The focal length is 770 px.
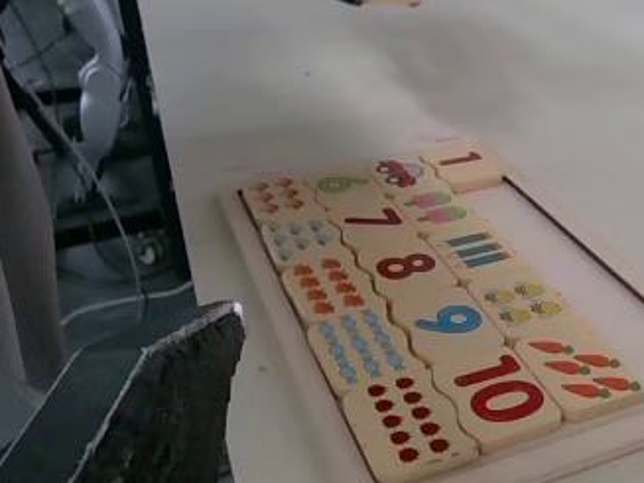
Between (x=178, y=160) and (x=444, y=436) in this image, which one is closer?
(x=444, y=436)

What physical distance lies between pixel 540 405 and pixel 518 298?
0.176 ft

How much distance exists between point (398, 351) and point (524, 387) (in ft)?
0.133

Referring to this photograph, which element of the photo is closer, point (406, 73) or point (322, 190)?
point (322, 190)

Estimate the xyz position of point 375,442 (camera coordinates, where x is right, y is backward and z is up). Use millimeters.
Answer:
(14, -203, -54)

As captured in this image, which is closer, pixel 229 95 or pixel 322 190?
pixel 322 190

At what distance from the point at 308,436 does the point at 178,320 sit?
0.130m

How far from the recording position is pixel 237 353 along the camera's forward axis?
102mm

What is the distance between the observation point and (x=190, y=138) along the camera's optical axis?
41.1 cm

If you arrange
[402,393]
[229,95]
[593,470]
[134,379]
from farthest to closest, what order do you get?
1. [229,95]
2. [402,393]
3. [593,470]
4. [134,379]

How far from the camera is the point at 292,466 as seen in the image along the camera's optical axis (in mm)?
204

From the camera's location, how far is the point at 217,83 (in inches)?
18.95

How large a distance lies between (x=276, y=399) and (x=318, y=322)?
0.035 m

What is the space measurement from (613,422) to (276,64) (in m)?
0.362

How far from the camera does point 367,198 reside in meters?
0.327

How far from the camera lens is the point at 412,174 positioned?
34.3 centimetres

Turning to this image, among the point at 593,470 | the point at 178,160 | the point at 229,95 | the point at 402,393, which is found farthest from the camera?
the point at 229,95

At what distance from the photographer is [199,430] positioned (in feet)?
0.285

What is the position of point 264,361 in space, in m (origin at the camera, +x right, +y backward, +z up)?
(-0.017, -0.241, -0.037)

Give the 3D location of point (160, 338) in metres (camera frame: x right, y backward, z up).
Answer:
(-0.016, -0.081, -0.010)

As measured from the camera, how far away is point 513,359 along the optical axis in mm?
226

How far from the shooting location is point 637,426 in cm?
20.2

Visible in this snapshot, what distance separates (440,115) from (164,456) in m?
0.359
